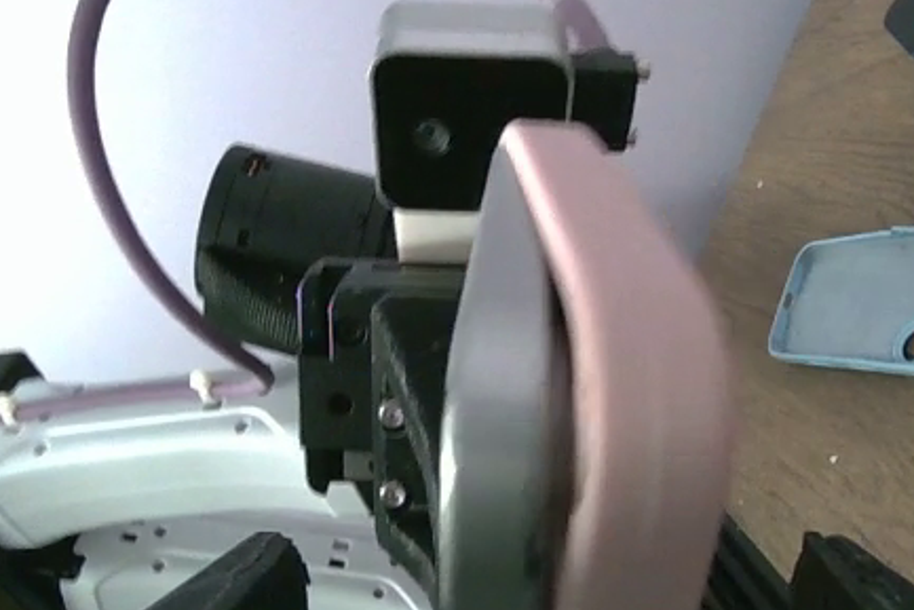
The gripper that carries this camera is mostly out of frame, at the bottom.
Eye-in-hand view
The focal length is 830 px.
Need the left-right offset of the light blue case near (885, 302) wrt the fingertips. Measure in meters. Right: 0.177m
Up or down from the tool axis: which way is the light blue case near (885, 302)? Down
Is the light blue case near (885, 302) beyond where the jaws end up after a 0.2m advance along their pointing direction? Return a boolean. True
